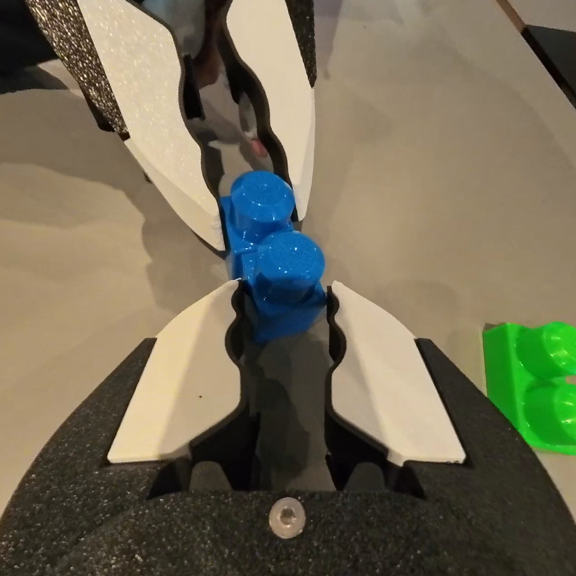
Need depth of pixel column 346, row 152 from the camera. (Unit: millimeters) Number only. 233
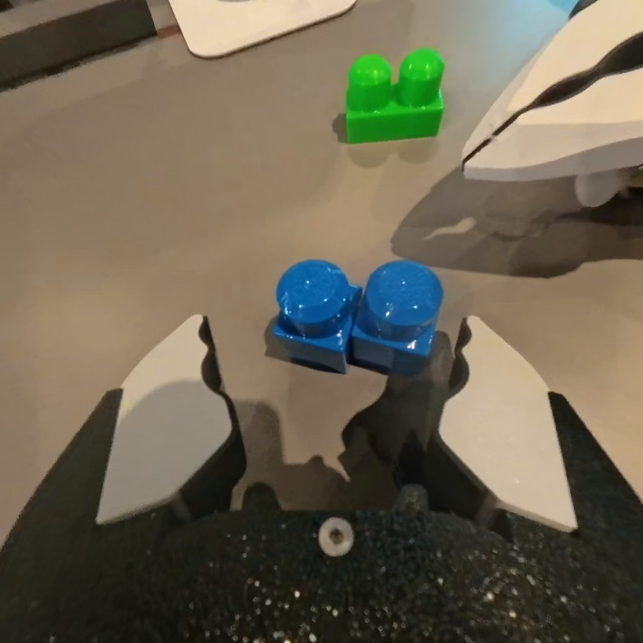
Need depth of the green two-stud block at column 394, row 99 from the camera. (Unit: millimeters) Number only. 202
